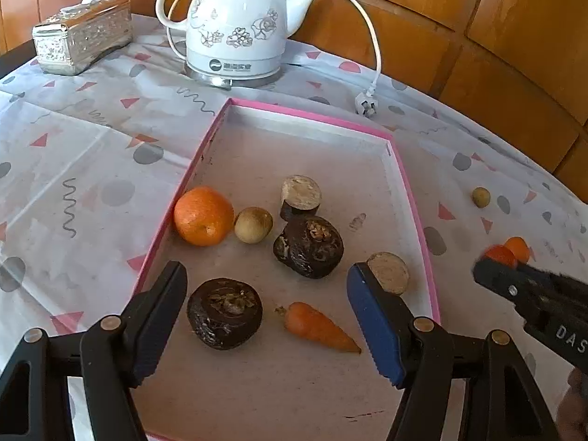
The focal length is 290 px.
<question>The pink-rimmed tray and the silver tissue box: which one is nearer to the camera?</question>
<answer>pink-rimmed tray</answer>
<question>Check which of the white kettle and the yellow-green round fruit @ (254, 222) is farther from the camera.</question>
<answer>white kettle</answer>
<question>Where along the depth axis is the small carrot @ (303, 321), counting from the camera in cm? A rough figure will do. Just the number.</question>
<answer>15</answer>
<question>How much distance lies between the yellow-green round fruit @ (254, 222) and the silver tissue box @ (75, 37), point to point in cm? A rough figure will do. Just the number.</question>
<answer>42</answer>
